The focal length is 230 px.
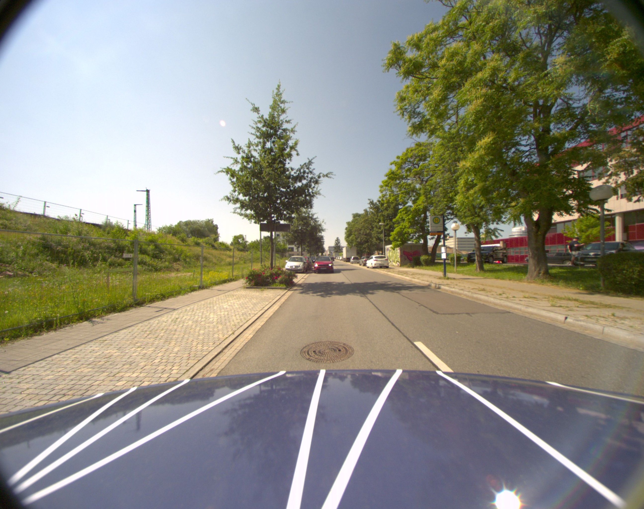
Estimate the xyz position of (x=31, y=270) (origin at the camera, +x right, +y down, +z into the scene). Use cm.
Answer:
(-1462, 65, 1134)

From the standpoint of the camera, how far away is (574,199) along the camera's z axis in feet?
29.1

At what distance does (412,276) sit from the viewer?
49.1 ft

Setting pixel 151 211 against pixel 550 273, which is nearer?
pixel 550 273

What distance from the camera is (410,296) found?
28.3 feet

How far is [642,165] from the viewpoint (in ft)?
18.0

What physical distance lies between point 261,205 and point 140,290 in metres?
5.55

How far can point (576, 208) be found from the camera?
1044cm

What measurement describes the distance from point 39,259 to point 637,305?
79.7 ft

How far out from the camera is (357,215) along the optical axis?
174 feet

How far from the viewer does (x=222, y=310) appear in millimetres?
6988

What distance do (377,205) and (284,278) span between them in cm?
3571

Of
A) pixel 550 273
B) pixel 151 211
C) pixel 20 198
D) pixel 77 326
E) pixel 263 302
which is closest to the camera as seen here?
pixel 77 326

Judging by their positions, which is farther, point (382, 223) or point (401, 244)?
point (382, 223)

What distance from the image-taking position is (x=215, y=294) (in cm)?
973

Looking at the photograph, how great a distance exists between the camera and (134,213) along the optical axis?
6784 centimetres

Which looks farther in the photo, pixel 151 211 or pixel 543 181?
pixel 151 211

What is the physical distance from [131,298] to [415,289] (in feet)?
34.1

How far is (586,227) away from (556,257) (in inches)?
242

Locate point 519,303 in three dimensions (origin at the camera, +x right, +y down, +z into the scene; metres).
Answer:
(5.70, 1.33, 6.57)

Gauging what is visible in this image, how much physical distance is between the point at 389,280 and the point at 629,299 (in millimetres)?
8779

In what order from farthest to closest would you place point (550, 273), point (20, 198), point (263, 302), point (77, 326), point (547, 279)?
point (20, 198), point (550, 273), point (547, 279), point (263, 302), point (77, 326)

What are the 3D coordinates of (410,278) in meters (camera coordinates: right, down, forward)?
(5.27, 1.29, 13.63)
